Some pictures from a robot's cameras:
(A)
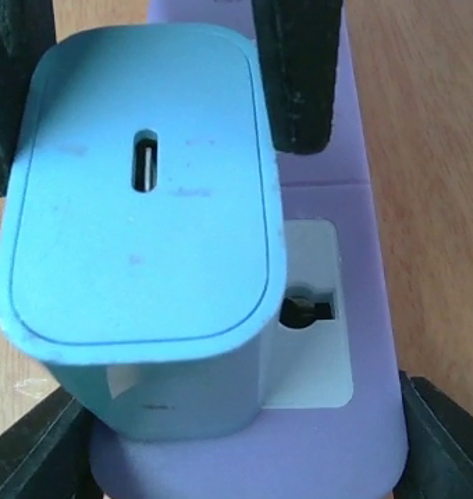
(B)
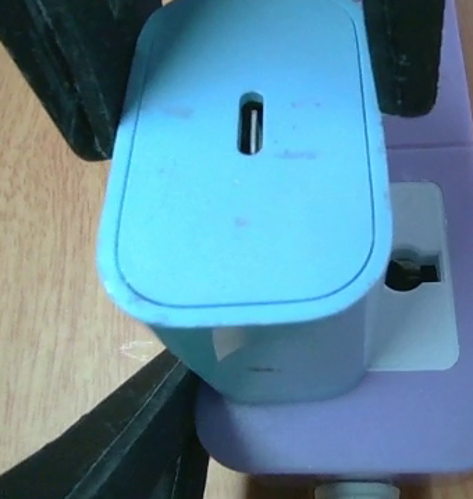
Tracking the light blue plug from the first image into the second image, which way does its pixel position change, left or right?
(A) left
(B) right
B
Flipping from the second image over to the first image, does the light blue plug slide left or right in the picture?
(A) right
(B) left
B
